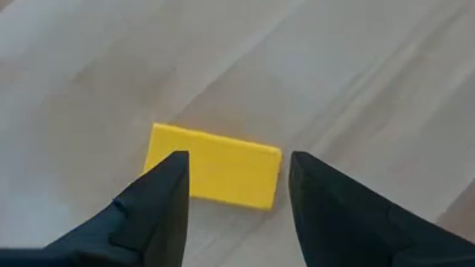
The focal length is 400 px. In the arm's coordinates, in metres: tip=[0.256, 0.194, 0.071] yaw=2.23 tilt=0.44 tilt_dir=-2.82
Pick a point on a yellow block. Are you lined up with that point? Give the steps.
Yellow block: pixel (235, 166)
Going straight down, the gripper lands at: (207, 154)
Error right in the image ≈ 0.014 m
Error up in the image ≈ -0.005 m
Image right, in the arm's axes = (cos(yaw), sin(yaw)) = (cos(2.23), sin(2.23)) = (-0.612, 0.790)
Image up, in the arm's axes = (-sin(yaw), cos(yaw)) = (-0.790, -0.612)
Move = error right × image right + error up × image up = 0.014 × (-0.612, 0.790) + (-0.005) × (-0.790, -0.612) = (-0.005, 0.014) m
Target = tip + move = (0.256, 0.194) + (-0.005, 0.014) = (0.251, 0.208) m
Length of the move = √((-0.005)² + 0.014²) = 0.015 m
Lined up (within 0.02 m)? 0.015 < 0.02, so yes
